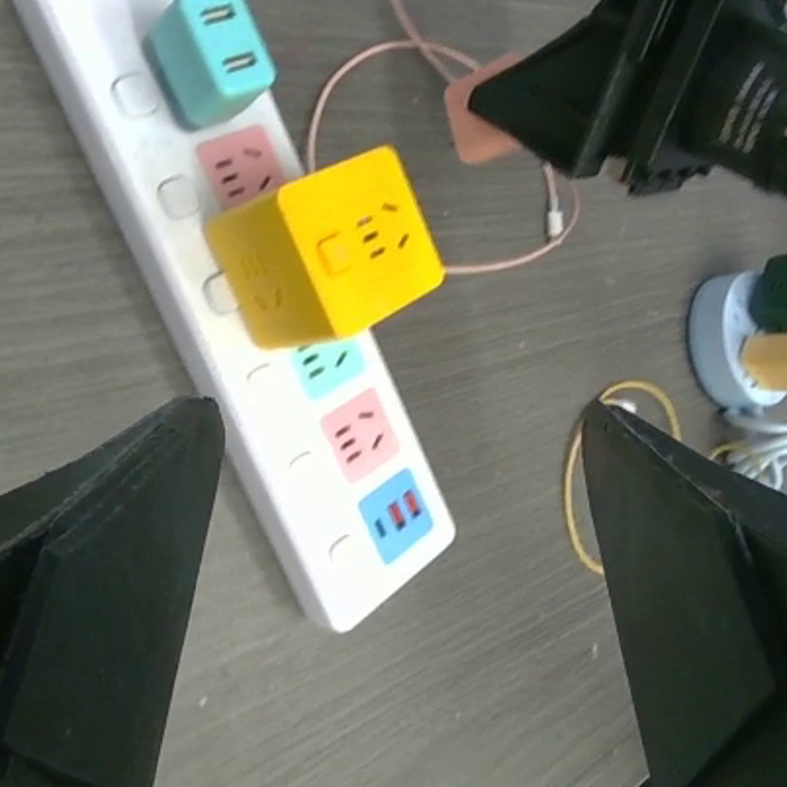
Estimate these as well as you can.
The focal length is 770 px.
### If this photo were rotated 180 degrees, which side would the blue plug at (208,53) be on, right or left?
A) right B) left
A) right

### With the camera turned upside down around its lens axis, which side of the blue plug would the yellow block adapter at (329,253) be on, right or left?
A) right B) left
B) left

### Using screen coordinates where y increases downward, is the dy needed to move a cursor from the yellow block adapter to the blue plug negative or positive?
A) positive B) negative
B) negative

